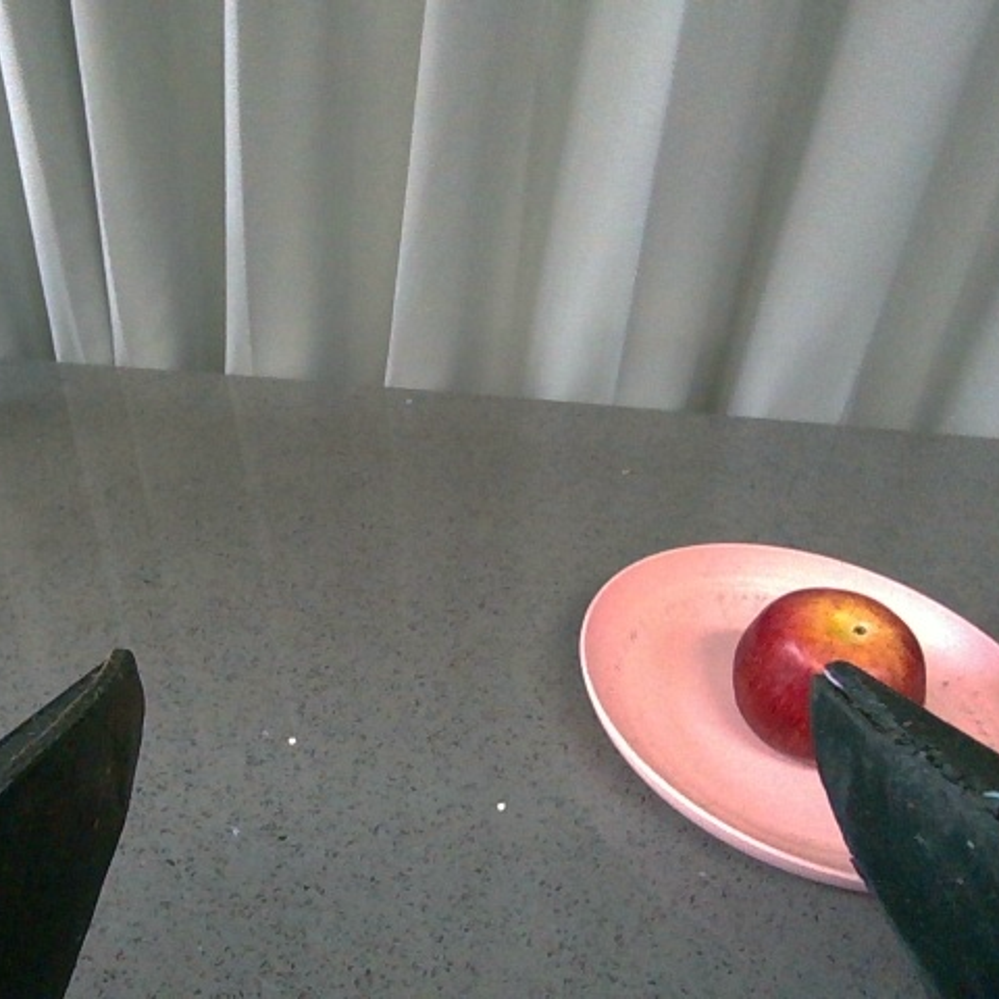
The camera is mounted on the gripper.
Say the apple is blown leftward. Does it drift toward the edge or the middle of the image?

the middle

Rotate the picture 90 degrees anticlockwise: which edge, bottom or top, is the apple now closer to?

top

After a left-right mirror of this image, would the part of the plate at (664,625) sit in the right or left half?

left

